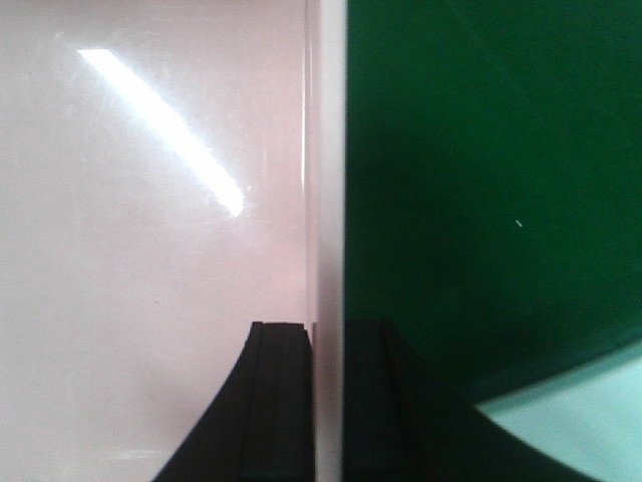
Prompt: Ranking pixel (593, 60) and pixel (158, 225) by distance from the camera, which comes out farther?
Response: Pixel (593, 60).

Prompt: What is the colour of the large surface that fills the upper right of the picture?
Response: Dark green.

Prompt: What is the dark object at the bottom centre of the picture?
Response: It appears to be the gripper's fingers.

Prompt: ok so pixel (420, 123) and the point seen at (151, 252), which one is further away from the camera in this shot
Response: Pixel (420, 123).

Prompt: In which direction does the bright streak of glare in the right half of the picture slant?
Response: The streak is in the left half, slanting down to the right.

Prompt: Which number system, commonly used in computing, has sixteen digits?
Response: Hexadecimal.

